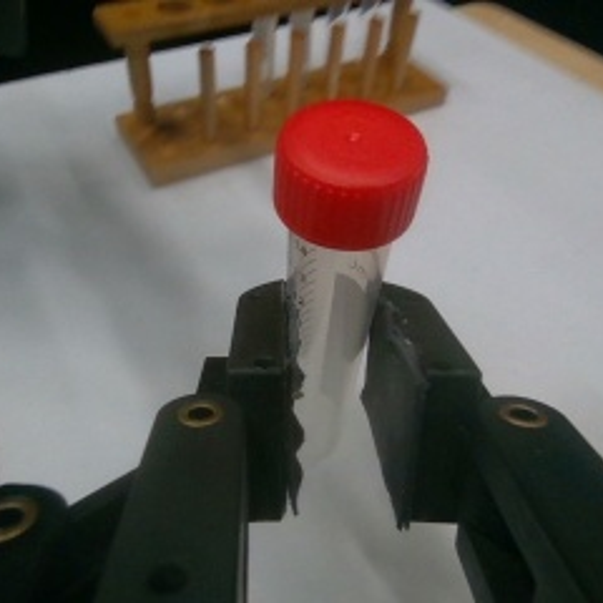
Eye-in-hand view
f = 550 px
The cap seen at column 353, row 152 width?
1.5 centimeters
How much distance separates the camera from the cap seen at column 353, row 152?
5.7 centimeters
